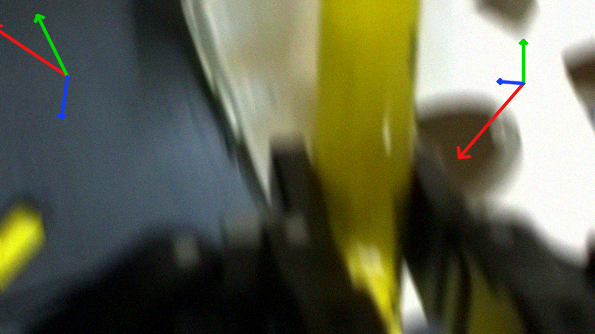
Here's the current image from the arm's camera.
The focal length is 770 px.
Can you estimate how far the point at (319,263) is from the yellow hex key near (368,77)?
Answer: 4.2 cm or so.
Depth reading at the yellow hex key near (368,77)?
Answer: Roughly 14.5 cm from the viewpoint.
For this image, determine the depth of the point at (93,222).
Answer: Maybe 33.1 cm.
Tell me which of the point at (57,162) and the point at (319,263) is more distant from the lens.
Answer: My answer is the point at (57,162).
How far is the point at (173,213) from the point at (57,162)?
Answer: About 5.6 cm apart.
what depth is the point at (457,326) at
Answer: It's about 13.7 cm away.
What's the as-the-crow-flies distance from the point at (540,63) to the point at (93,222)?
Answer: Best guess: 20.7 cm.
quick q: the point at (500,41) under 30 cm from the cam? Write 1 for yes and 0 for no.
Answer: 1
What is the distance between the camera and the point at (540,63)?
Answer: Depth: 19.5 cm.
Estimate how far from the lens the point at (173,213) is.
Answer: Roughly 33.9 cm.
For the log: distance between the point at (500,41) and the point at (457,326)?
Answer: ~8.1 cm
